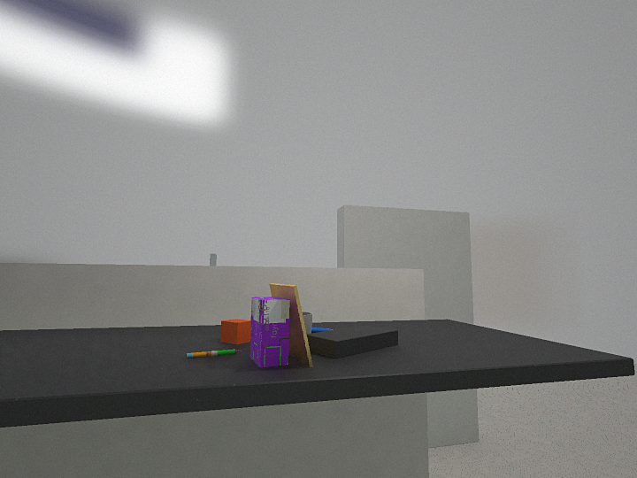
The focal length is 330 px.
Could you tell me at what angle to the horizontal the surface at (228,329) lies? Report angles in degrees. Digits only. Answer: 90
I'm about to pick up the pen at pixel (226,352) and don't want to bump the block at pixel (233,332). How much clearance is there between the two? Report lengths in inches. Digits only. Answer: 3
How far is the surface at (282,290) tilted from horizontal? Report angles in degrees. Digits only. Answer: 77
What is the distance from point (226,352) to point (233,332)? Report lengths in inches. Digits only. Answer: 4
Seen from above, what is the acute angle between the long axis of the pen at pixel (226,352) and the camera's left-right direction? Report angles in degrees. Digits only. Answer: 25
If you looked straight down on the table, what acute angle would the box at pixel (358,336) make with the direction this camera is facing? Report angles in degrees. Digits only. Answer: 48
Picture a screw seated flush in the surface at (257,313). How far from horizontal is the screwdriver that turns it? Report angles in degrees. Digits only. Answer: 0
